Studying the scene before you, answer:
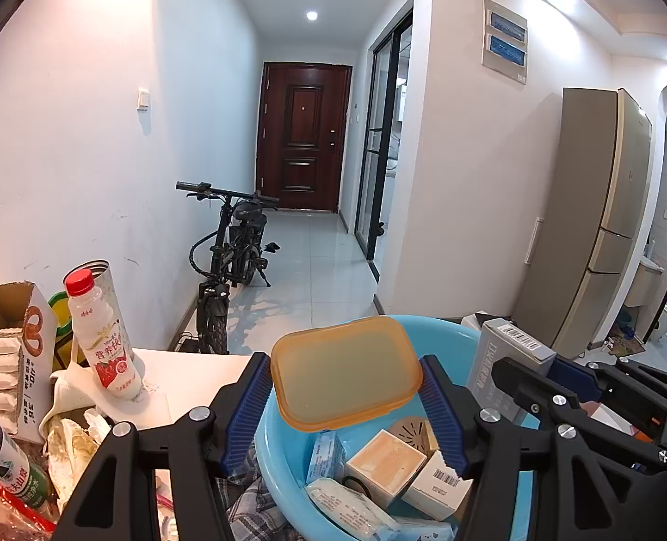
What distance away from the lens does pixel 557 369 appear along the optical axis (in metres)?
0.11

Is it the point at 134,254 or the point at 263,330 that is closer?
the point at 134,254

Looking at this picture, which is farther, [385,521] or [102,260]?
[102,260]

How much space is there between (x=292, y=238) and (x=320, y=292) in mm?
1135

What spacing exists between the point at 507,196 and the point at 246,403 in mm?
1723

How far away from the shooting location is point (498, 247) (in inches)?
59.96

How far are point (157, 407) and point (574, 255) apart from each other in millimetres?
1849

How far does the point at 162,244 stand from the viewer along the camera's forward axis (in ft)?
4.04

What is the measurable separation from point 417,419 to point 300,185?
147.51 inches

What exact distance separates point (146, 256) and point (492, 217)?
1.81 metres

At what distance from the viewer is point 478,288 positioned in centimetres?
164.2

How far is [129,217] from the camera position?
2.990 ft

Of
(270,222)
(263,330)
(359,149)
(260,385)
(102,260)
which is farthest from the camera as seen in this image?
(270,222)

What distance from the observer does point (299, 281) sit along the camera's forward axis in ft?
7.14

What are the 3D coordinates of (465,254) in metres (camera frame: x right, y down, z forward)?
(0.767, -0.101, 1.529)

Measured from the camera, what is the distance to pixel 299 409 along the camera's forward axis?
92mm

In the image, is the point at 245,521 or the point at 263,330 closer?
the point at 245,521

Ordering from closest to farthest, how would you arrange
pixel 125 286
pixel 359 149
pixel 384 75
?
pixel 125 286 < pixel 384 75 < pixel 359 149

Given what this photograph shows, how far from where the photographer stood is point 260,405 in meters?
0.09

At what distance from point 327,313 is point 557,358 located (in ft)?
5.72

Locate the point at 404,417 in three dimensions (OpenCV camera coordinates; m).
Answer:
(0.089, 0.186, 0.317)

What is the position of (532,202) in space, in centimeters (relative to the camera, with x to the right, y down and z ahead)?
(121.7, -43.8, 140.1)

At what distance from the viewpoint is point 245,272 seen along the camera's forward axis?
68.60 inches
